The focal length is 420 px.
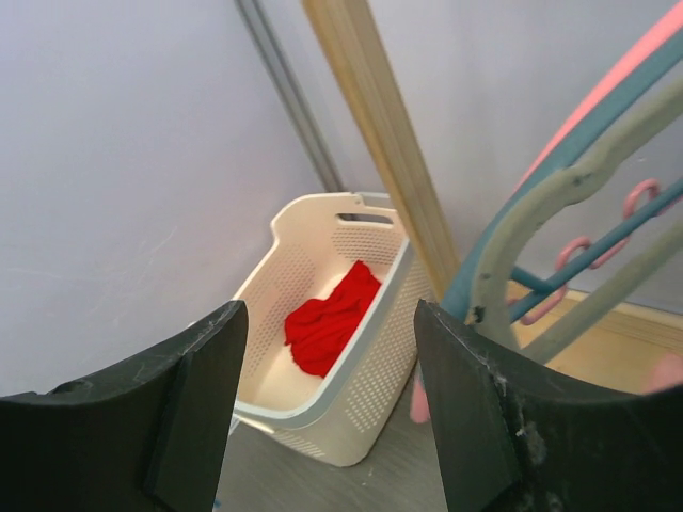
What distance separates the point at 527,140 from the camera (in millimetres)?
517

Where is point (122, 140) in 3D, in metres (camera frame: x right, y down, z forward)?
(-0.275, -0.155, 0.535)

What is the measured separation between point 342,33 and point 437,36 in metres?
0.258

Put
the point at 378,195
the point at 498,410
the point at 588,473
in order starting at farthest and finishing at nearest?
the point at 378,195 → the point at 498,410 → the point at 588,473

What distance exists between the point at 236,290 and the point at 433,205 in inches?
16.19

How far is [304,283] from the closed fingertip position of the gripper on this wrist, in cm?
65.1

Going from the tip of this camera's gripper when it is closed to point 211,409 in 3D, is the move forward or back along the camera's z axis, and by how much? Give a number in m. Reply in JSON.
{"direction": "back", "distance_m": 0.040}

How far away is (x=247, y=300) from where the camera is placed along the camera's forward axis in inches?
26.98

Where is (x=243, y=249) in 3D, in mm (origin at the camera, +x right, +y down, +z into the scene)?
(-156, -20, 712)

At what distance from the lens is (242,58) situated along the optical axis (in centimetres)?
63.1

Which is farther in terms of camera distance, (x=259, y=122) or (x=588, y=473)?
(x=259, y=122)

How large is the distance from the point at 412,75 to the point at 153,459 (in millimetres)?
564

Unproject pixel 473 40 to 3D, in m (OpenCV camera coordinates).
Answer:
(0.155, -0.249, 0.469)

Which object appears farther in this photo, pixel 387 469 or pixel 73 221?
pixel 387 469

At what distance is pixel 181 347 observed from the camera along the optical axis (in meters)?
0.099

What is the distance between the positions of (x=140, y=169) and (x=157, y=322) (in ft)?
0.737

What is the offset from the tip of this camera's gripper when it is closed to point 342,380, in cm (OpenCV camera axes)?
(0.9, 11.6, 32.1)

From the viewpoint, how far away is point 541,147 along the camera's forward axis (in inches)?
20.21

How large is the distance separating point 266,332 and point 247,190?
245 millimetres

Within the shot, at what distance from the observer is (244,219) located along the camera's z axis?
701mm

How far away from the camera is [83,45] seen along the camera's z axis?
18.98 inches

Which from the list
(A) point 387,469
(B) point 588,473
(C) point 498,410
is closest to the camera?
(B) point 588,473

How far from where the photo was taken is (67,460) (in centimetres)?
5.6

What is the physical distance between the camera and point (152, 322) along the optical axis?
0.617 m

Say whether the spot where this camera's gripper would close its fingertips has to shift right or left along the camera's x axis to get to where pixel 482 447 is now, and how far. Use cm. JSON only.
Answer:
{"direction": "right", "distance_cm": 3.2}

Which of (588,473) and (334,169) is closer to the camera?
(588,473)

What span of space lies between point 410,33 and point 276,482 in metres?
0.632
